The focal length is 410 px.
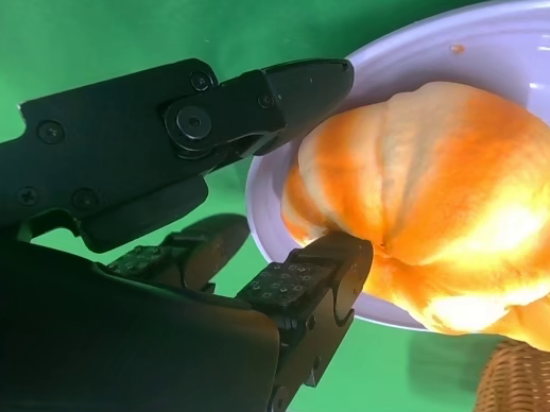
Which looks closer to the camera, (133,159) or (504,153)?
(133,159)

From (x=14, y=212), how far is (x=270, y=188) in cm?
10.1

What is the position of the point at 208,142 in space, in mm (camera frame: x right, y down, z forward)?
(-13, -12, 81)

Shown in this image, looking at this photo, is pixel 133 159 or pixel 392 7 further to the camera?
pixel 392 7

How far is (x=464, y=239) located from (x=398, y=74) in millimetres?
54

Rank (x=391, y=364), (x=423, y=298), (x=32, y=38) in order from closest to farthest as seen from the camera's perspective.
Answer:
(x=423, y=298) < (x=32, y=38) < (x=391, y=364)

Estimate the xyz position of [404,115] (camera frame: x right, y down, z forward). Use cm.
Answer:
(3.8, -2.7, 12.2)

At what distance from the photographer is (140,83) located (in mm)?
79

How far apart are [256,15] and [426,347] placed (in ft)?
0.907

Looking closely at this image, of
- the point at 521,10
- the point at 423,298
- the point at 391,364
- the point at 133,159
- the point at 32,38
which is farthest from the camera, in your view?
the point at 391,364

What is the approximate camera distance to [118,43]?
0.500 feet

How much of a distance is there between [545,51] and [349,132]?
60 mm

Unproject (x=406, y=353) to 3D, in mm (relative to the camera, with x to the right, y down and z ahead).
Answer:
(106, 119, 326)

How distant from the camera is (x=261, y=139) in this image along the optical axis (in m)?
0.093

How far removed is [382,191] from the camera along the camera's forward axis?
0.404 ft

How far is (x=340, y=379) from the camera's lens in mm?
395

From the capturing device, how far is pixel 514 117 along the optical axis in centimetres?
11.3

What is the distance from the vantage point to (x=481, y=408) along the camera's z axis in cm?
26.2

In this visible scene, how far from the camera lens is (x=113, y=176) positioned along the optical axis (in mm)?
74

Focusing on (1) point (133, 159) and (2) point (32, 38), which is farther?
(2) point (32, 38)

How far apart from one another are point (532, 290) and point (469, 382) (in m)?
0.274

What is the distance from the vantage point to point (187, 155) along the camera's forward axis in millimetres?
81

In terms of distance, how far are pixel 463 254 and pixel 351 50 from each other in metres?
0.075
